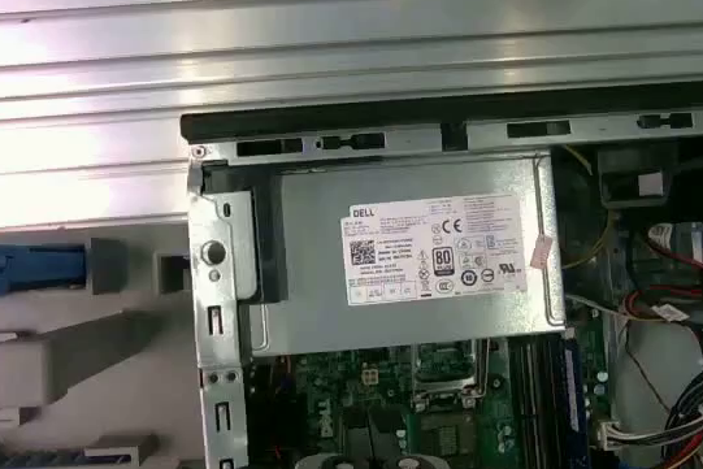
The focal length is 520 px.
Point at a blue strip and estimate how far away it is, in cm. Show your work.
Position in the image: (4, 270)
Edges: (7, 244), (7, 292)
Apparent size = 292 - 244 = 48 px
Real size: about 2.4 cm
Depth = focal length * real size / apparent size = 520 * 2.4 / 48 = 26.0 cm
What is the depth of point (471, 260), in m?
0.220
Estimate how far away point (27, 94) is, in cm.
38.0
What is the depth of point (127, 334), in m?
0.342
